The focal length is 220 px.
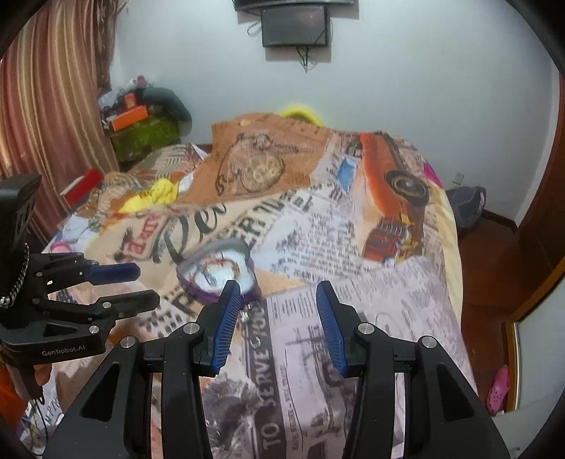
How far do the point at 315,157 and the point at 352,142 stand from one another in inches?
9.41

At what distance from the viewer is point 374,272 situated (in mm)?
276

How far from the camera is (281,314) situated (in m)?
0.24

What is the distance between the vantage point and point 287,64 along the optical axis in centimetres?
106.2

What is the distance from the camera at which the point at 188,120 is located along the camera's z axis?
5.029 ft

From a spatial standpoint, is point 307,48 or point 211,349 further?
point 307,48

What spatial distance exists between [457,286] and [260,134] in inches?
27.26

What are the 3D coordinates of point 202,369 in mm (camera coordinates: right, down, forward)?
(-26, 48, 63)

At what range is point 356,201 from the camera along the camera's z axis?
0.46 metres

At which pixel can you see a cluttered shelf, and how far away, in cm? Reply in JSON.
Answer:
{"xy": [144, 123], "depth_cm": 122.7}

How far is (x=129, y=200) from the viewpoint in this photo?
58.6 cm

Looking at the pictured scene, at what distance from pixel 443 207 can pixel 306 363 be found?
56.5 cm

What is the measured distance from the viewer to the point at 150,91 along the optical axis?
3.768 feet

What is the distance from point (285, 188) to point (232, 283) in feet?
1.44

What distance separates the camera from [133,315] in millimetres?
131

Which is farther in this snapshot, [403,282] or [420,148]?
[420,148]

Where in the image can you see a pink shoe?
(498, 388)

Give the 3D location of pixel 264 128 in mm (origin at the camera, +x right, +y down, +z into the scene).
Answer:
(-35, -334, 640)

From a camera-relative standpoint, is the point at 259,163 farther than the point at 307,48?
No

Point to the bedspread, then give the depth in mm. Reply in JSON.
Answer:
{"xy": [353, 247], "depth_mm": 308}
